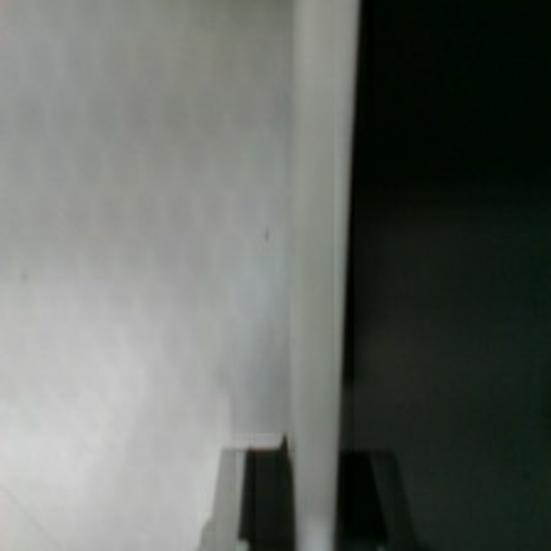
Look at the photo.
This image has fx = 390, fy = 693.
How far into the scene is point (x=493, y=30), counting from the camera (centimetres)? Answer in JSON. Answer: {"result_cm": 8.1}
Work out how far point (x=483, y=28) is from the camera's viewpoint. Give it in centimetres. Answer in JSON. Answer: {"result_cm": 8.1}
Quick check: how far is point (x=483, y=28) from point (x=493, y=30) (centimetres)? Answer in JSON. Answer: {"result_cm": 0.2}
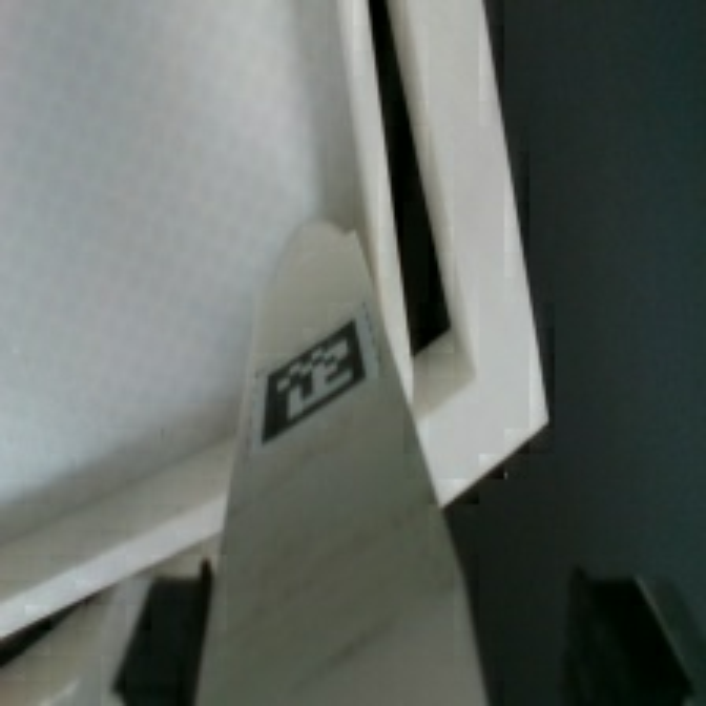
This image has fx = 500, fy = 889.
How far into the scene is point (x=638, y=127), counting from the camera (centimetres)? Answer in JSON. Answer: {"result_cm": 18.5}
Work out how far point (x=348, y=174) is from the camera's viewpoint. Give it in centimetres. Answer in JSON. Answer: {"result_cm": 17.3}
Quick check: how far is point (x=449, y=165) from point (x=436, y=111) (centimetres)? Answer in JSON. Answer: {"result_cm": 1.0}
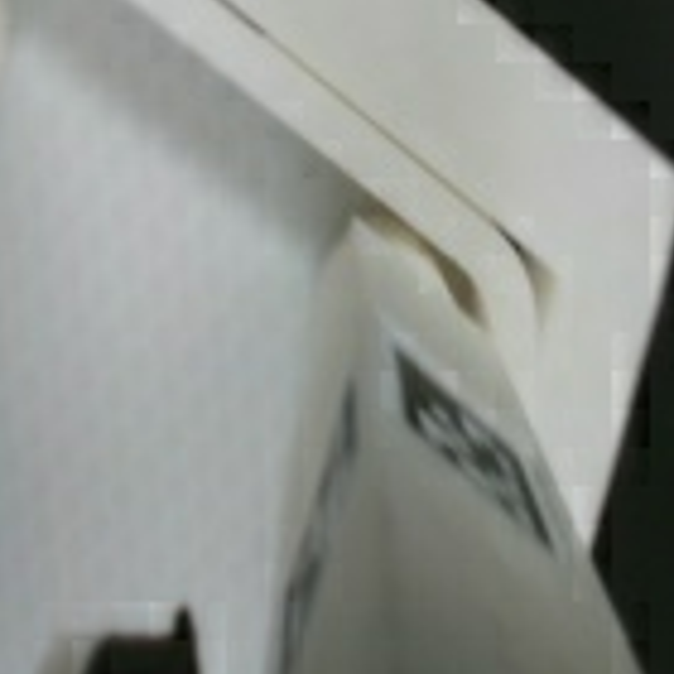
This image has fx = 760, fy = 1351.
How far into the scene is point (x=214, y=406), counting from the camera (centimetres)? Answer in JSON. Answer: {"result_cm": 18.1}
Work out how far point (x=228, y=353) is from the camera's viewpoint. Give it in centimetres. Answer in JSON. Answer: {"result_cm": 17.9}
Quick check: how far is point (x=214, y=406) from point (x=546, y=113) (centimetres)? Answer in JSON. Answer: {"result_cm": 8.5}
